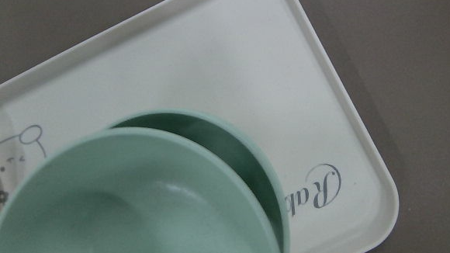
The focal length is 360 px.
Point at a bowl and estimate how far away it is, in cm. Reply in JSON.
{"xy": [135, 201], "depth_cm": 20.7}
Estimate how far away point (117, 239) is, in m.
0.206
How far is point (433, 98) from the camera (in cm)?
25.9
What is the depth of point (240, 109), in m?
0.268
